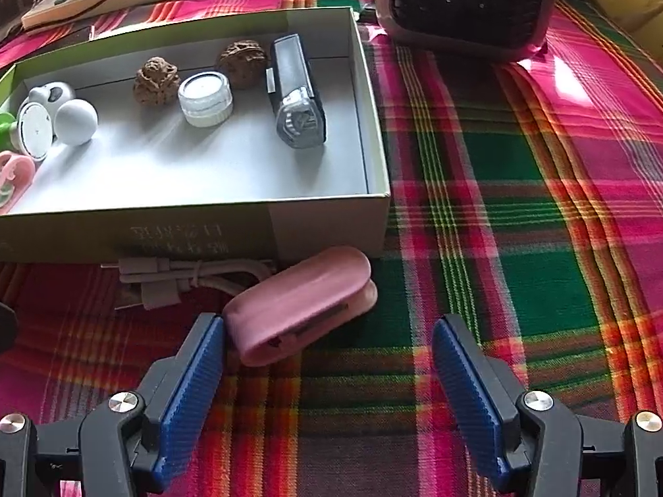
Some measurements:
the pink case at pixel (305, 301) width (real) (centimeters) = 2.3
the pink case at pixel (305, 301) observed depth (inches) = 4.5
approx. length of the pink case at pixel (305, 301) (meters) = 0.046
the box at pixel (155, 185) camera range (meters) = 0.175
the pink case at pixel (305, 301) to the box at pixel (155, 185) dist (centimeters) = 10.2
